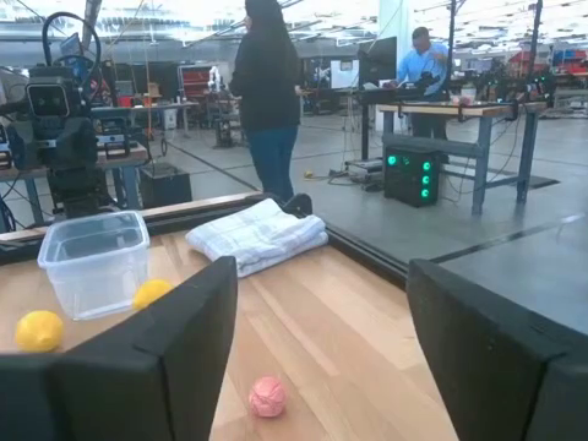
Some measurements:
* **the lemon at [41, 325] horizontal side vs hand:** Left
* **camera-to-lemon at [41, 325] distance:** 0.41 meters
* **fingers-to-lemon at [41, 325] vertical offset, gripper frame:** 0.19 meters down
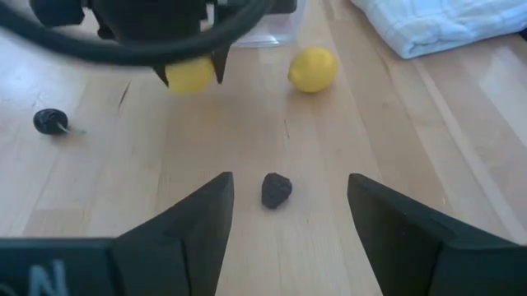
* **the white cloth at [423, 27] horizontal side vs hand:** Right
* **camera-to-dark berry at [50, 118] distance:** 0.24 meters
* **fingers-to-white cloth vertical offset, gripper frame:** 0.08 meters up
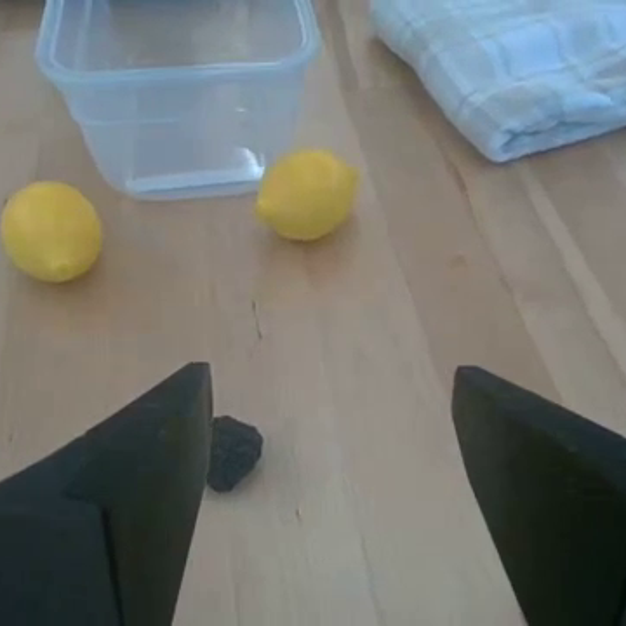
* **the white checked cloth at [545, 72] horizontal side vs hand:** Right
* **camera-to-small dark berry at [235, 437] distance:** 0.21 meters
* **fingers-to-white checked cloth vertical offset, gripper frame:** 0.07 meters up
